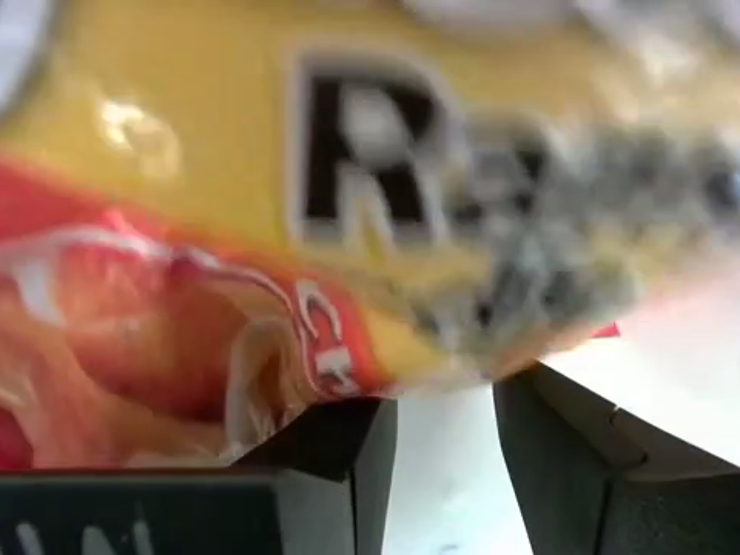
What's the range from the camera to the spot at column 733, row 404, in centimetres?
15 centimetres

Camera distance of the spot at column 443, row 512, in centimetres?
13 centimetres

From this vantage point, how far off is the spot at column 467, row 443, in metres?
0.14 metres

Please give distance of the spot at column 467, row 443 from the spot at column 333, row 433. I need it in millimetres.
82 millimetres

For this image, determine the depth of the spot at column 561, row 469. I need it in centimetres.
7 centimetres

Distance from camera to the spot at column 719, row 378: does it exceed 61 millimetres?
Yes

